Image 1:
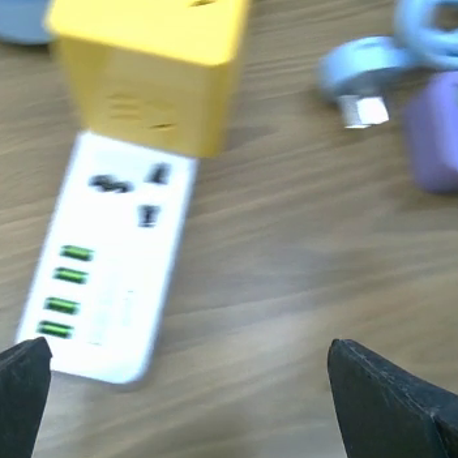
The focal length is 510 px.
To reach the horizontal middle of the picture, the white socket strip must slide right.
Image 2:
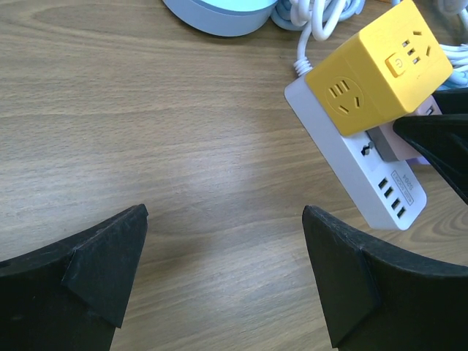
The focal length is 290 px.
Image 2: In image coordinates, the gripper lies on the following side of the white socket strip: left.
